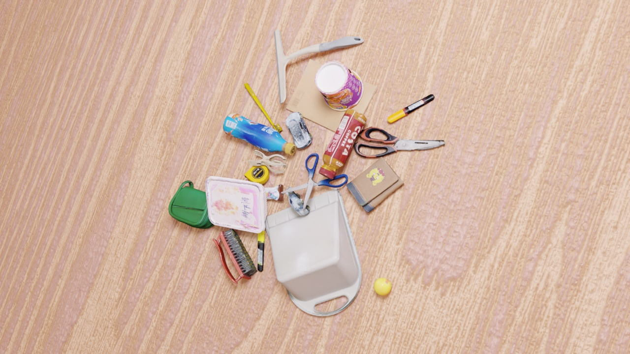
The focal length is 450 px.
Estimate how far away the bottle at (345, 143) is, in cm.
110.8
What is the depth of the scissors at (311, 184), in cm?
112.9
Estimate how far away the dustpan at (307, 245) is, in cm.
112.6
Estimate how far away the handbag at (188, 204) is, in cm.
125.6
